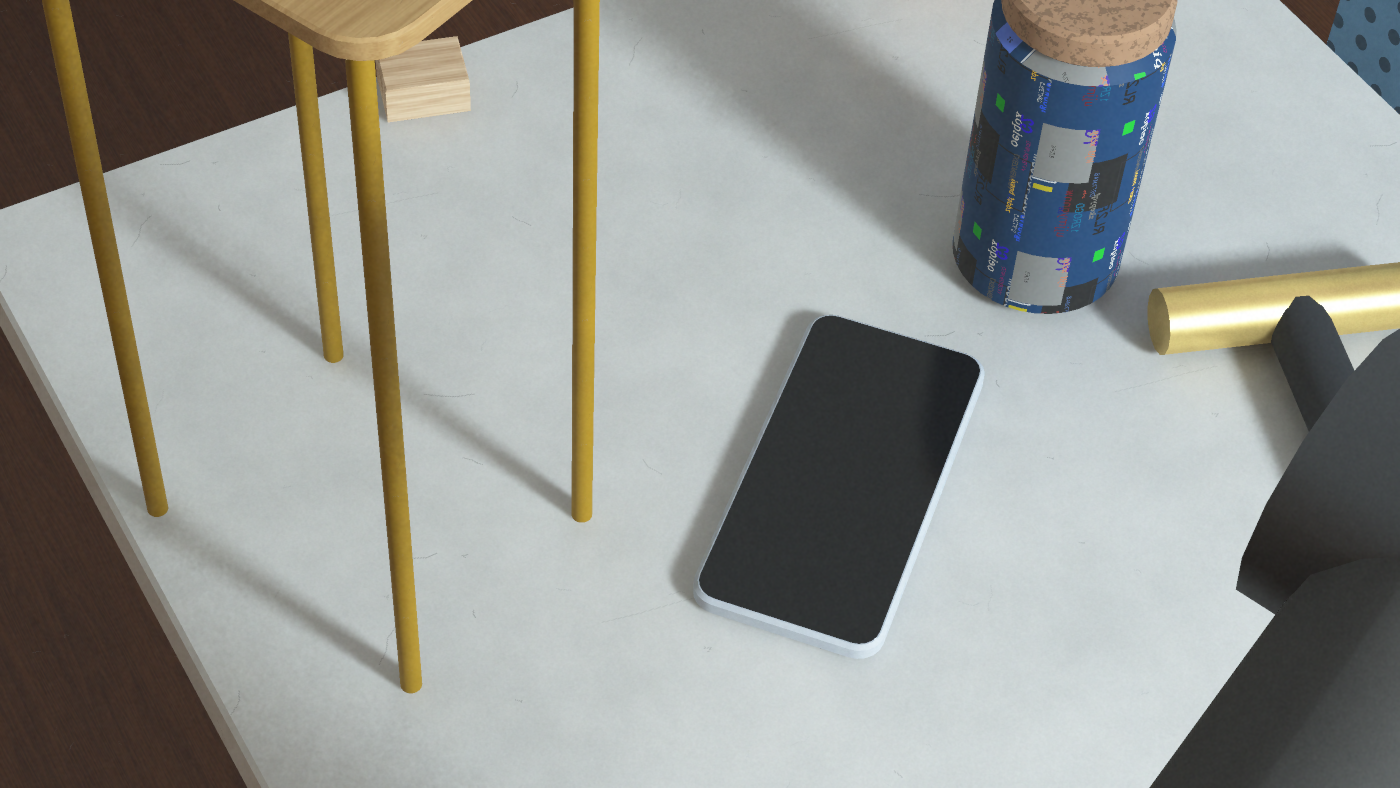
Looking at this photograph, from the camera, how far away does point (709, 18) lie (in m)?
1.131

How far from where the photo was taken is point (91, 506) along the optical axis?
196.8cm

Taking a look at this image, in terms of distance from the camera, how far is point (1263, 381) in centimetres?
100.8

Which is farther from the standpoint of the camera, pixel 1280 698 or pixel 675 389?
pixel 675 389

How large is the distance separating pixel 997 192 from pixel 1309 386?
141mm

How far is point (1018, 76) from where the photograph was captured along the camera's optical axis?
93.4cm

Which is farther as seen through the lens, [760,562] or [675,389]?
[675,389]

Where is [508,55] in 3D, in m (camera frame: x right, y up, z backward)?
(-0.083, 0.147, -1.110)

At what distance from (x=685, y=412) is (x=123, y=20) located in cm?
147.2

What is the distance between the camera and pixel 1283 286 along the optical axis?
100.5cm

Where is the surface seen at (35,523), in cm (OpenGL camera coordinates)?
(-50.9, -9.9, -195.6)

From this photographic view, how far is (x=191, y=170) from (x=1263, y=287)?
1.439 feet

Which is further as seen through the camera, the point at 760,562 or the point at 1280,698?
the point at 760,562

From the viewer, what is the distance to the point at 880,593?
92.5 centimetres

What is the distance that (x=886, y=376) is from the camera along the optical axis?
99.1 cm

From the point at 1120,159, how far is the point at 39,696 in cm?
114.4

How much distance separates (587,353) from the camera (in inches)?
34.49
